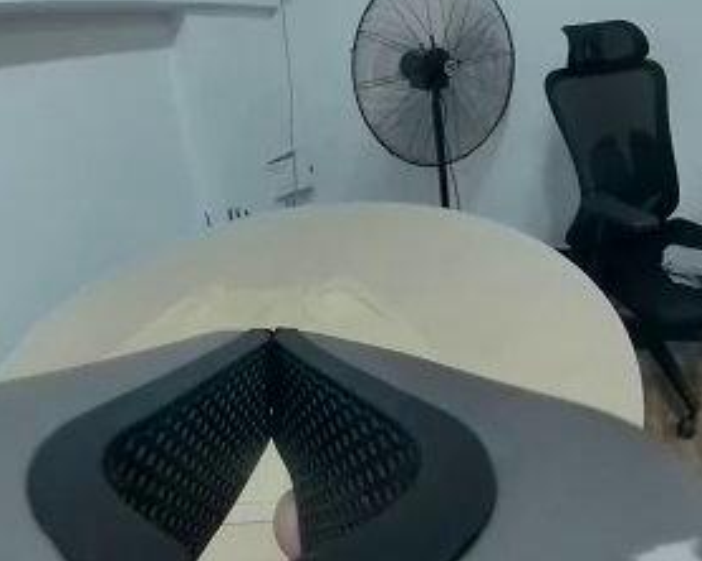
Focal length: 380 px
<question>need distance the surface at 491,39 to the table seen at 481,269
(in m)
It may not be in the frame, in which case answer "not visible".</question>
<answer>About 1.132m</answer>
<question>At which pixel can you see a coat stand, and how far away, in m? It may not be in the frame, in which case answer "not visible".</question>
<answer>not visible</answer>
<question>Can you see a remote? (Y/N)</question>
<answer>N</answer>
<question>Distance to the surface at 549,152 exceeds distance to the pedestal fan seen at 430,69 by how much in m? It may not be in the frame, in which case answer "not visible".</question>
<answer>About 0.336m</answer>
<question>Tell me the distance between the camera and the surface at 334,251. (in m)</question>
<answer>About 0.782m</answer>
